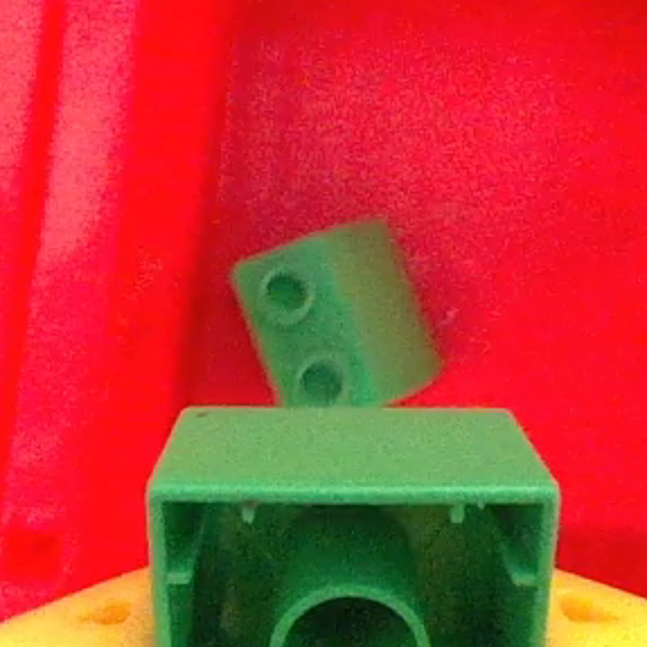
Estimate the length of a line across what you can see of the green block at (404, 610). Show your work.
Real size ≈ 3.0 cm
Opposite edges: (156, 610), (546, 610)
Size in the image = 546 − 156 = 390 px
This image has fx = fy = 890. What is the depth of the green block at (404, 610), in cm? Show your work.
Distance = focal length × real size ÷ size in the image = 890 × 3.0 ÷ 390 = 6.8 cm
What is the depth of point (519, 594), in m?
0.072
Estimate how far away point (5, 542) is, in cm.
10.1
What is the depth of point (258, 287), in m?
0.148
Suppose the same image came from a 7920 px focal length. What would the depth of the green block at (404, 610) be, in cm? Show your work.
Distance = focal length × real size ÷ size in the image = 7920 × 3.0 ÷ 390 = 60.9 cm
